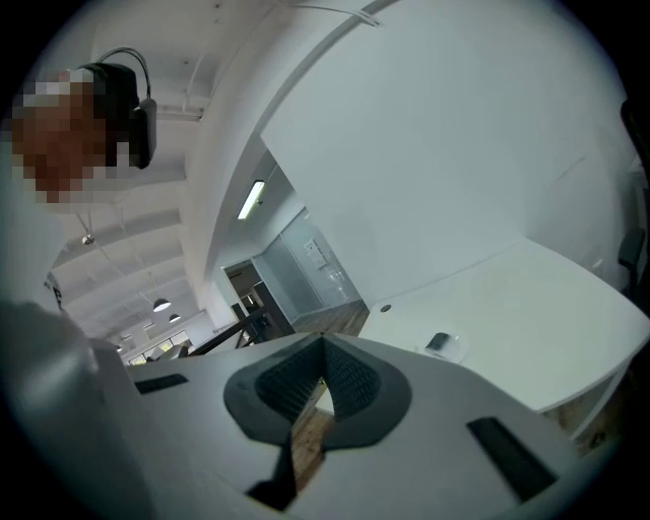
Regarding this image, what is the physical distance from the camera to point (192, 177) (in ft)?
5.92

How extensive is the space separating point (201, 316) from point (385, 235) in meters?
7.41

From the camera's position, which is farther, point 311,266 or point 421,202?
point 311,266

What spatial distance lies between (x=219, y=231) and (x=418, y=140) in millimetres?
2287

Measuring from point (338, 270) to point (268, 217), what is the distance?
240.0 cm

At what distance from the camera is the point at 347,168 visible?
68.9 cm

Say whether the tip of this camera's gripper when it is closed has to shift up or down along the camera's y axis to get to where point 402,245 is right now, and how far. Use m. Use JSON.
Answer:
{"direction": "up", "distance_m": 0.111}

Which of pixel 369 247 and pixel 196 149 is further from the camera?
pixel 196 149

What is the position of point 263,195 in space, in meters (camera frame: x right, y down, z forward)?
(-1.379, -1.463, 3.328)

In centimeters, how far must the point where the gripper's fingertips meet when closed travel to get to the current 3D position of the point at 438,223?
70.1

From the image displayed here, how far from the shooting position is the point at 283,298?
4986 mm

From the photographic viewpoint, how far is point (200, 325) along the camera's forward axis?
16.424 ft

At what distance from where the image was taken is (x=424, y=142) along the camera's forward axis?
47.1 centimetres

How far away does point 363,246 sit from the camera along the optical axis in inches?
30.88

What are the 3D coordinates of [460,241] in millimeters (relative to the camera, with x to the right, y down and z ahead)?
(590, -70, 518)

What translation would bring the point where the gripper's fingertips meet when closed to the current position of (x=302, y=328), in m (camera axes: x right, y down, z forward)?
(-0.516, 1.810, 3.665)

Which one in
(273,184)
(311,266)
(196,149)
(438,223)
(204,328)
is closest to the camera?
(438,223)

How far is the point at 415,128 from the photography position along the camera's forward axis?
463 mm

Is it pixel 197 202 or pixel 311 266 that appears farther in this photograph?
pixel 311 266

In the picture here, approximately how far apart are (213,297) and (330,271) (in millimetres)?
3917

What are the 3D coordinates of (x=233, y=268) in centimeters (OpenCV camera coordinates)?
(-279.3, 34.9, 439.9)

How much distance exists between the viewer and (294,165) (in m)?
0.85

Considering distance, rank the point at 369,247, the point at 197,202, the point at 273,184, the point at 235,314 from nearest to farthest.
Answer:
the point at 369,247 → the point at 197,202 → the point at 235,314 → the point at 273,184

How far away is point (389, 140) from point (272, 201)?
3536 millimetres

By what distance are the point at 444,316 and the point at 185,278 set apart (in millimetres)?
7524

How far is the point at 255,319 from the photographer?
5.133 ft

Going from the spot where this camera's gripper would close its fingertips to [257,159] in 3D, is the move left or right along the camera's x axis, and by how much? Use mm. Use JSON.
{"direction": "left", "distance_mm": 566}
